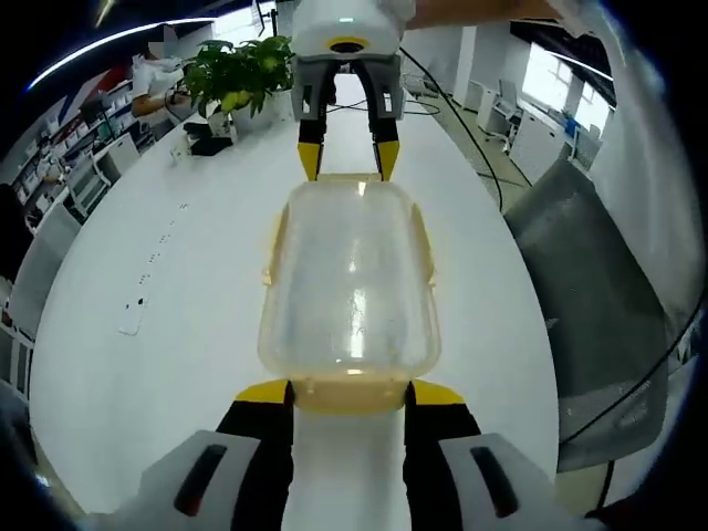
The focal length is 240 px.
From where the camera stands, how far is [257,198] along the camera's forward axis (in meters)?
0.360

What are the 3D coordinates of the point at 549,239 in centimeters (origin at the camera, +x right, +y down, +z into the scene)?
(33.4, -5.8, 28.3)

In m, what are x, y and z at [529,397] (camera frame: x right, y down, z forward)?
(0.210, 0.145, 0.185)

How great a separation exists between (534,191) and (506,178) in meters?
2.197

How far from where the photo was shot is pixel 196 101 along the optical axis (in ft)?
1.322

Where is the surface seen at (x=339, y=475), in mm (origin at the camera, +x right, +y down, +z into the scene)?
(-10, 184, 155)

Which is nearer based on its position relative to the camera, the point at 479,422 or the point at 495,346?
the point at 479,422

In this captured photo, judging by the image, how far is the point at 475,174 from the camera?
42.5 centimetres

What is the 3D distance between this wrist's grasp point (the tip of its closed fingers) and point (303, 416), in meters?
0.111

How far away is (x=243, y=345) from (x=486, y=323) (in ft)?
0.909

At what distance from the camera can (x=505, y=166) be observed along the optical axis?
2.020m

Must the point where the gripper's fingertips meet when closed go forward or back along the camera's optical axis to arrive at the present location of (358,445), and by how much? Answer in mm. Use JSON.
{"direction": "forward", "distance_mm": 49}

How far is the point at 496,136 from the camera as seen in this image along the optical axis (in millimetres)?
2362

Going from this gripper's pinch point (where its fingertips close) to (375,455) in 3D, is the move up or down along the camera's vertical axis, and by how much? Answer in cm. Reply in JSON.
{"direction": "down", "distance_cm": 11.6}

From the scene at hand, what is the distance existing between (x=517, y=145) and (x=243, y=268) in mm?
3081

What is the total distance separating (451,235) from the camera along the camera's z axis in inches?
12.53

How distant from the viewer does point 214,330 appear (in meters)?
0.232

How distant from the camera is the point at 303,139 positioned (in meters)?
0.184

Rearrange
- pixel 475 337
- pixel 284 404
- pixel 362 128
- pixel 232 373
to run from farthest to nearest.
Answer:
pixel 362 128, pixel 475 337, pixel 232 373, pixel 284 404

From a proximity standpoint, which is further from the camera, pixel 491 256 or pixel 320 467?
pixel 491 256

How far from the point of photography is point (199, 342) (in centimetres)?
22.3

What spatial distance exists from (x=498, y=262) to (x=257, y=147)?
562 millimetres

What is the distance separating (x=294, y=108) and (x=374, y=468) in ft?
1.087

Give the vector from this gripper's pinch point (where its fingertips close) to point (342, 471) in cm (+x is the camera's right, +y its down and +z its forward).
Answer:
(-0.5, 13.0, 3.3)

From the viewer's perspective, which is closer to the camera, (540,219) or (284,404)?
(284,404)

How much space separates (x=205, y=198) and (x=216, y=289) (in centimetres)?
22.5

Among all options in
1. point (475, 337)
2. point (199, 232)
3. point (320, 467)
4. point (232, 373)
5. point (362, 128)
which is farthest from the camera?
point (362, 128)
